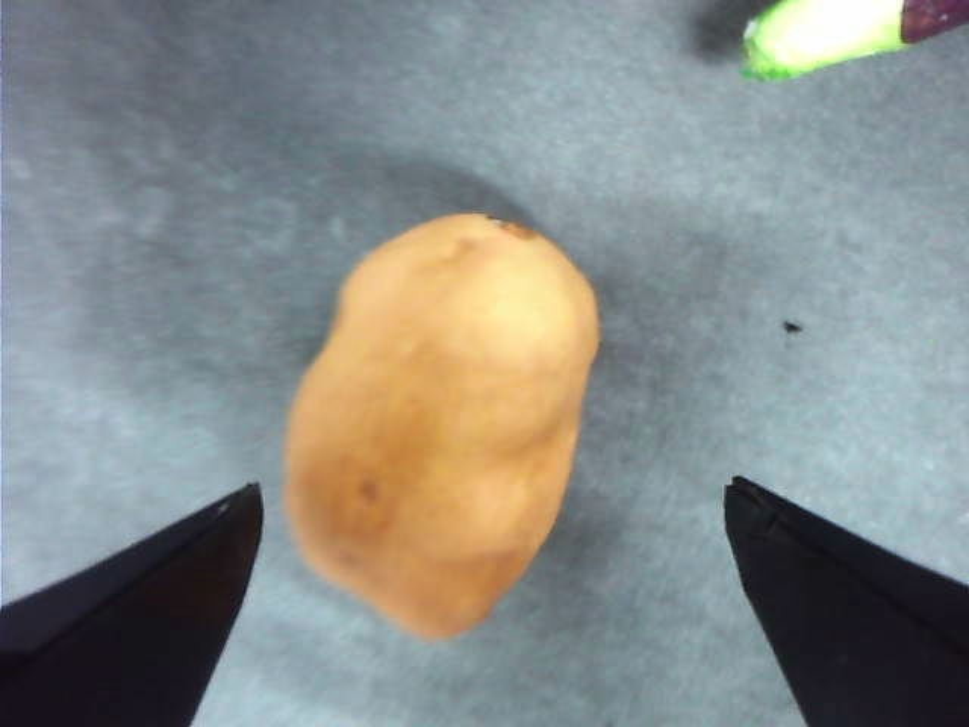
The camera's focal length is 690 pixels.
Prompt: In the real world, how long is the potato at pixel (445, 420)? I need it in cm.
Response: roughly 8.7 centimeters

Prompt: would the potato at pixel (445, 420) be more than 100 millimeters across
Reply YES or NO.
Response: NO

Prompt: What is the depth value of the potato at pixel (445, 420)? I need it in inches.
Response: roughly 5.2 inches

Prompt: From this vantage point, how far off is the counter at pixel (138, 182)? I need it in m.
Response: roughly 0.201 meters

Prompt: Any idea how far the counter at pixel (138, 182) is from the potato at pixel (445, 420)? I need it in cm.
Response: roughly 13.3 centimeters

